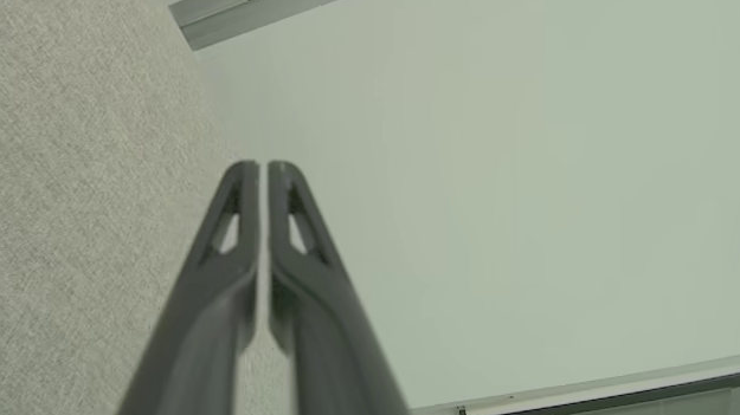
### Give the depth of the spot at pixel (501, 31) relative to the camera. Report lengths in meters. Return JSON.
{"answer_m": 0.785}

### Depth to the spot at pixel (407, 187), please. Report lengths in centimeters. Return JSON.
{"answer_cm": 94.8}

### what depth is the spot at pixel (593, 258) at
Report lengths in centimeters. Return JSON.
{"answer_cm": 107.8}

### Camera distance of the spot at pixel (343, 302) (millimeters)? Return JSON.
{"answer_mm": 76}

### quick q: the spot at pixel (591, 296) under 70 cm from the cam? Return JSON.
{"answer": false}

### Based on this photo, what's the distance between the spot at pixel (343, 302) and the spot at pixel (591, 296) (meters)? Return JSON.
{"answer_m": 1.140}

